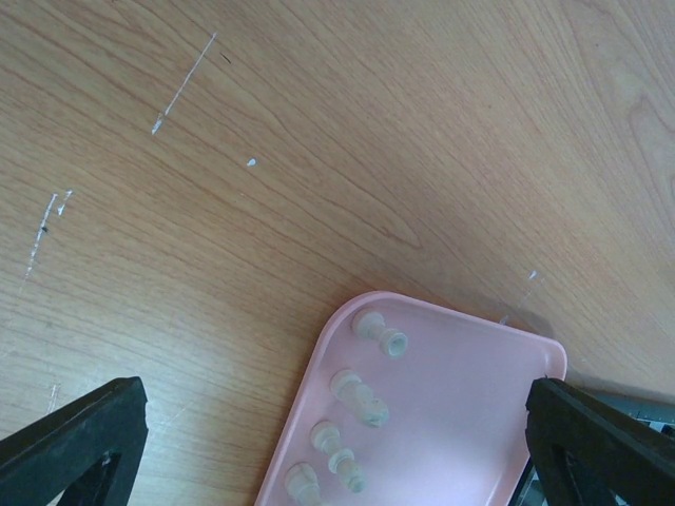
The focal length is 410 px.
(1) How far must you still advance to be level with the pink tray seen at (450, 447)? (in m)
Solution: Approx. 0.136 m.
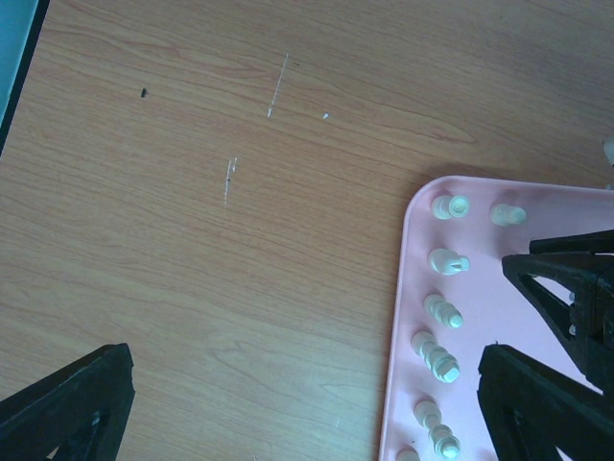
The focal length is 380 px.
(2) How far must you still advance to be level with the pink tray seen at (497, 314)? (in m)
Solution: Approx. 0.147 m.
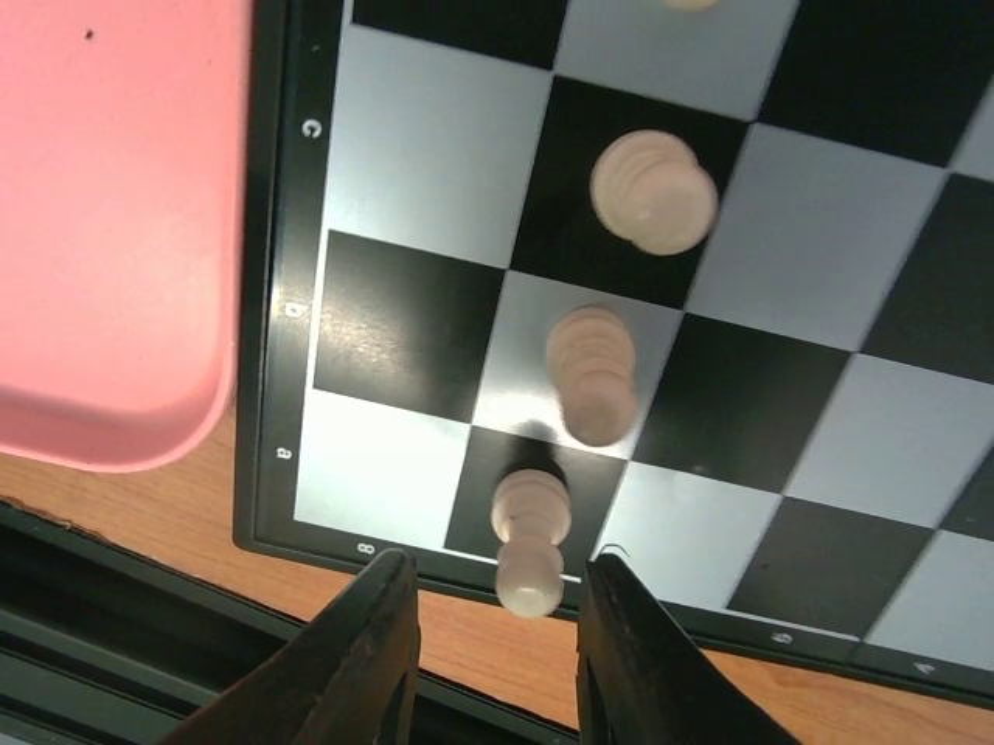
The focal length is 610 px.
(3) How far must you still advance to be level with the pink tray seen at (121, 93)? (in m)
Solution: Approx. 0.049 m.
